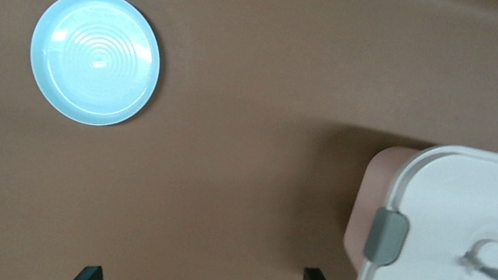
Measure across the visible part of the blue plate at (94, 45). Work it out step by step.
Physical size ≈ 18.4 cm
Edge pixels: (31, 58), (158, 58)
Size in pixels = 158 − 31 = 127 px
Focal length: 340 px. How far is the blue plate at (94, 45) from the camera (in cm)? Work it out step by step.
Distance from the camera = focal length × physical size / size in pixels = 340 × 18.4 / 127 = 49.3 cm
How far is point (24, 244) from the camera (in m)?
0.560
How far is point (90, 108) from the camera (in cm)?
50.7
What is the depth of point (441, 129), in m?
0.510
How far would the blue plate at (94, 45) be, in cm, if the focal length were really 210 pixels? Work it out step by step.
Distance from the camera = focal length × physical size / size in pixels = 210 × 18.4 / 127 = 30.4 cm
